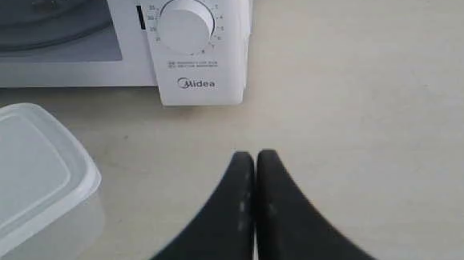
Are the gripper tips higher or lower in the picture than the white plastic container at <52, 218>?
higher

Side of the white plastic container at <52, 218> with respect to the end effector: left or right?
left

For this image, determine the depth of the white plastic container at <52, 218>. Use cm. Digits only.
24.8

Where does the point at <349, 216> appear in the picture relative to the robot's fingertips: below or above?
below

